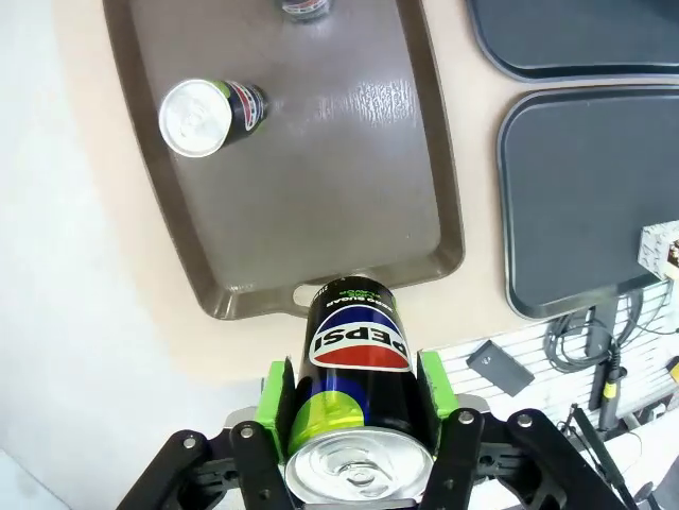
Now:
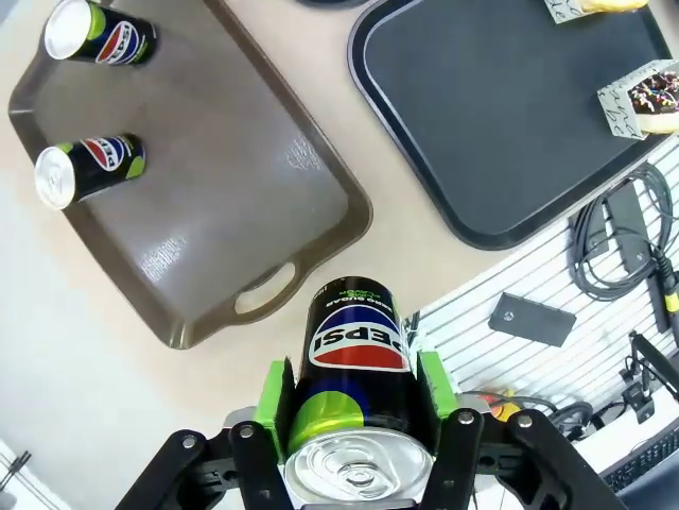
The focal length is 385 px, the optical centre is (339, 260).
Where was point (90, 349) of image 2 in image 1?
[93, 280]
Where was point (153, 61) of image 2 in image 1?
[314, 26]
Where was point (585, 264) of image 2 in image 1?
[560, 338]
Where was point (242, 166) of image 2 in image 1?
[362, 173]
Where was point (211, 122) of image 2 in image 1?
[351, 119]
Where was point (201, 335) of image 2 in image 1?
[248, 311]
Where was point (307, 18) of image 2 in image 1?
[479, 70]
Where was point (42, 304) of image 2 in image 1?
[51, 216]
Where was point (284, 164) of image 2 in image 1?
[402, 188]
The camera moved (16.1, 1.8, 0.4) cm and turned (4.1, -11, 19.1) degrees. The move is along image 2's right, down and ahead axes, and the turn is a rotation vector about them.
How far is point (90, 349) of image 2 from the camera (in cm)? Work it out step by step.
Same point in image 1: (93, 280)
Lens distortion: too large to triangulate
Depth by eye ≈ 47.3 cm
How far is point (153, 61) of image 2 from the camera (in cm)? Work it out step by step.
Same point in image 1: (314, 26)
Lens distortion: too large to triangulate
Depth by eye ≈ 32.0 cm
